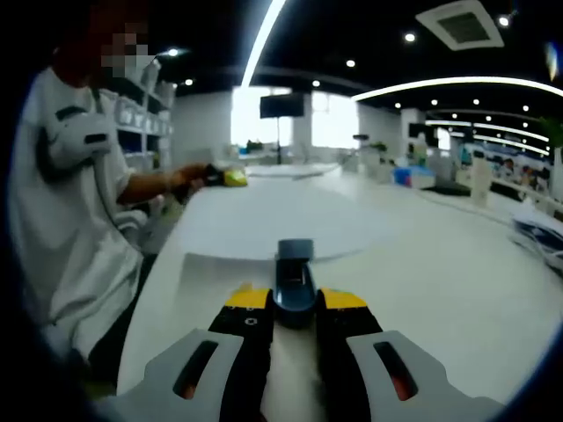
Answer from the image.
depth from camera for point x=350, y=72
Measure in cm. Point x=350, y=72 sits about 339.5 cm away.
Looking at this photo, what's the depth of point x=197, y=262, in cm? About 16.8 cm.
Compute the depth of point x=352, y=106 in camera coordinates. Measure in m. Around 4.559 m.
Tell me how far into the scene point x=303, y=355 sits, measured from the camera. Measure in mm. The depth is 81 mm.
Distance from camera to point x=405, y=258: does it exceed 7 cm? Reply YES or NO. YES.
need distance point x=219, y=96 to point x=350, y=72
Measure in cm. 312.4 cm
